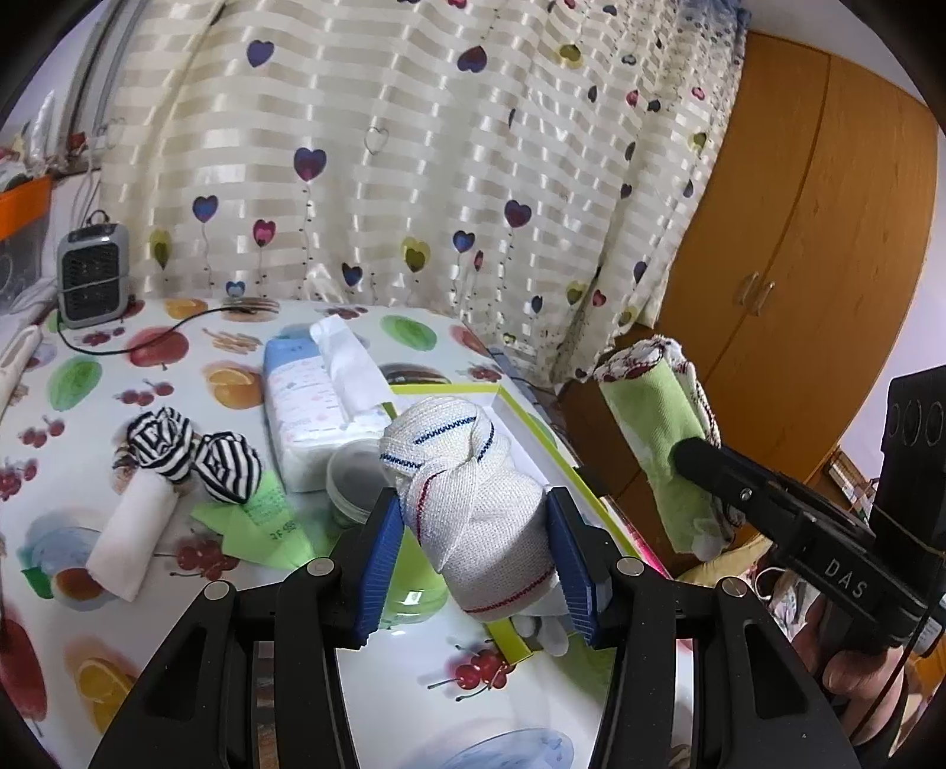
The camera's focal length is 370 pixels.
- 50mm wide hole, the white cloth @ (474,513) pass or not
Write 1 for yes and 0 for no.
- 1
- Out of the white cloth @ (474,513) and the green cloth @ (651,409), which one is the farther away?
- The green cloth.
